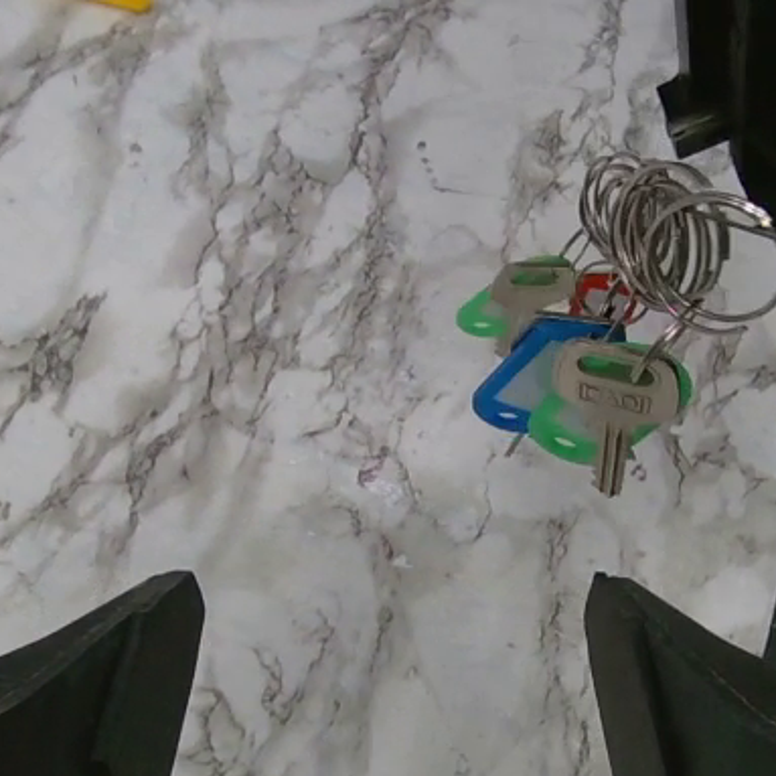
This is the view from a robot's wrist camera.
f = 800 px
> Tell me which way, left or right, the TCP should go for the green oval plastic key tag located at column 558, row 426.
Right.
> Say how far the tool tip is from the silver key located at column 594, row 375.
~6.4 centimetres.
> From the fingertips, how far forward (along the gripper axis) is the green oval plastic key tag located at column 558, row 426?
~4.5 centimetres.
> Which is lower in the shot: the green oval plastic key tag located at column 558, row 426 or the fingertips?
The fingertips.
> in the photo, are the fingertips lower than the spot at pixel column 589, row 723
No.
